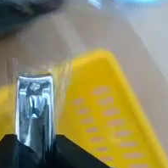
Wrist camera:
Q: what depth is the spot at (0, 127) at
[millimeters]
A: Somewhere near 178 mm.
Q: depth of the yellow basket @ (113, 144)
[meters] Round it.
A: 0.18 m.
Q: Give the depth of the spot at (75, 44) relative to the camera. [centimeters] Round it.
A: The spot at (75, 44) sits about 22 cm away.
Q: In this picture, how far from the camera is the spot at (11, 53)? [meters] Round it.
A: Estimated at 0.20 m.
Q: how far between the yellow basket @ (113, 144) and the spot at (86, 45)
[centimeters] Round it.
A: They're about 9 cm apart.
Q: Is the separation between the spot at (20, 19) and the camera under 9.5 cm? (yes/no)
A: no
